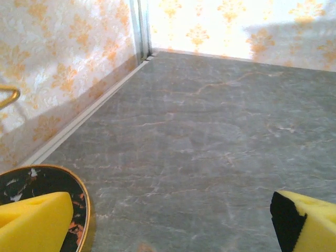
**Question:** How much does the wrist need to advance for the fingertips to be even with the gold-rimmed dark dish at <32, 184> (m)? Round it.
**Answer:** 0.10 meters more.

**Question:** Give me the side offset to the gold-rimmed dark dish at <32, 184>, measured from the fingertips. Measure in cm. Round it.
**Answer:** For the gold-rimmed dark dish at <32, 184>: 14 centimeters left.

